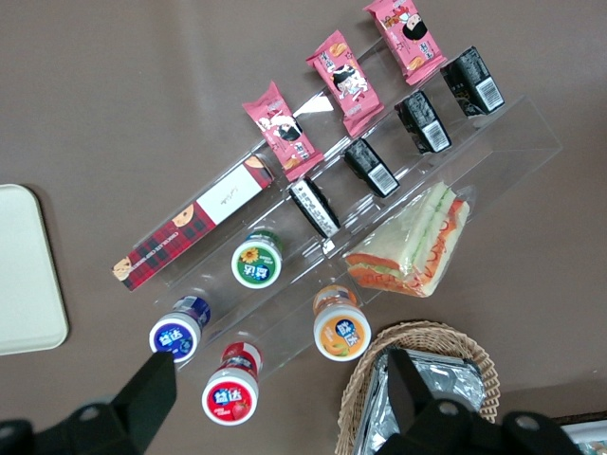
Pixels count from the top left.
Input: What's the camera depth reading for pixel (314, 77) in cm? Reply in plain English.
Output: In this image, the depth of pixel (314, 77) is roughly 53.3 cm.
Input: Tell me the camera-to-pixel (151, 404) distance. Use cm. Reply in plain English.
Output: The z-distance from the camera to pixel (151, 404) is 11.8 cm.
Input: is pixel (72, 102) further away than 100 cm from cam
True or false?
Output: False.
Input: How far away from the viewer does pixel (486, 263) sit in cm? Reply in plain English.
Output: From the viewpoint of this photo, pixel (486, 263) is 58.0 cm away.
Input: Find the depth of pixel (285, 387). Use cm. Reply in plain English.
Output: In this image, the depth of pixel (285, 387) is roughly 61.0 cm.
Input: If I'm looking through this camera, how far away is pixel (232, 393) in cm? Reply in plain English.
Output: Pixel (232, 393) is at a depth of 36.2 cm.
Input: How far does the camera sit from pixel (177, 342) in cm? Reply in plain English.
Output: Measured from the camera, pixel (177, 342) is 41.6 cm away.
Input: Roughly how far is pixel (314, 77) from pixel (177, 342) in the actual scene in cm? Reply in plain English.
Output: Between pixel (314, 77) and pixel (177, 342), the distance is 40.4 cm.
